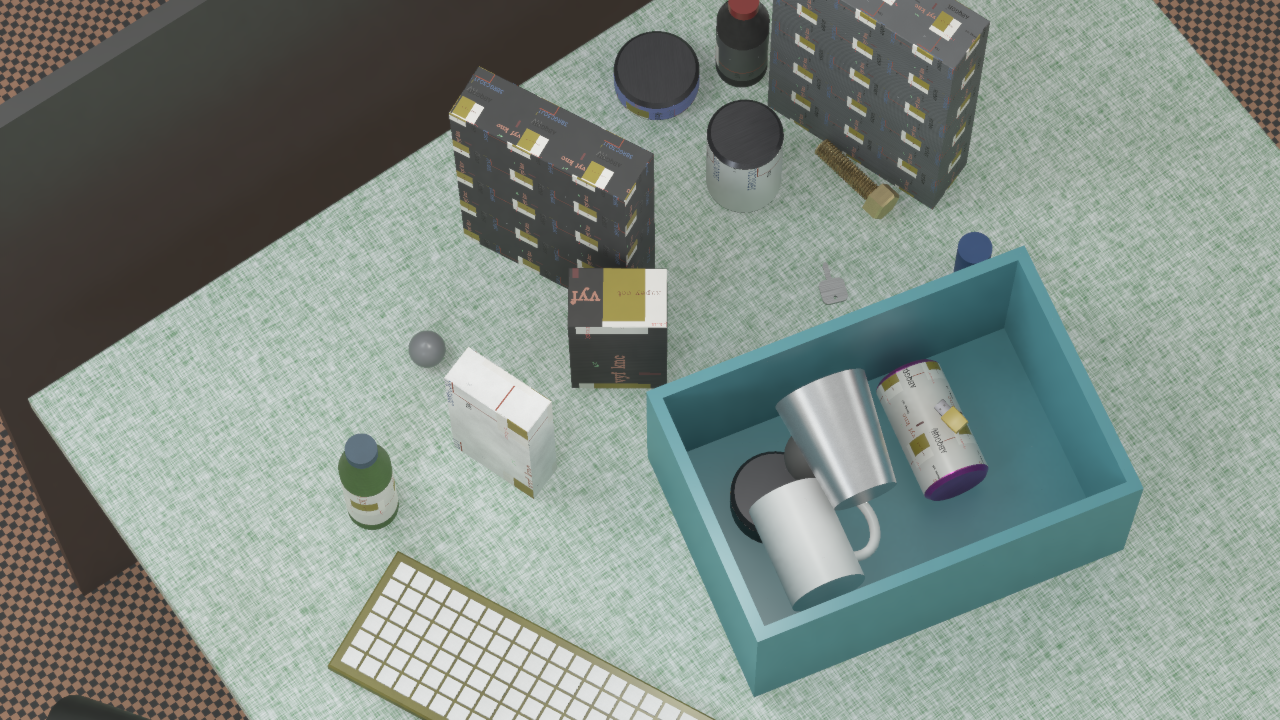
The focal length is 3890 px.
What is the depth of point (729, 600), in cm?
354.8
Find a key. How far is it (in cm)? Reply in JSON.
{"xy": [832, 288], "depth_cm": 378.2}
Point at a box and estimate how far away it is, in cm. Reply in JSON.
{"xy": [501, 422], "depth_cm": 356.4}
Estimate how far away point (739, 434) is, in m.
3.727
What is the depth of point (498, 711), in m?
3.612
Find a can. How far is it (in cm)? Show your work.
Location: (925, 431)
Edge pixels: (901, 366), (962, 493)
Size in pixels = √((962 − 901)² + (493 − 366)²) = 141 px
Actual size ≈ 13.3 cm
Depth = focal length × actual size ÷ size in pixels = 3890 × 13.3 ÷ 141 = 366.9 cm
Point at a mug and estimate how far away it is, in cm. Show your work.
Location: (810, 543)
Edge pixels: (797, 481), (847, 592)
Size in pixels = √((847 − 797)² + (592 − 481)²) = 122 px
Actual size ≈ 11.3 cm
Depth = focal length × actual size ÷ size in pixels = 3890 × 11.3 ÷ 122 = 360.3 cm
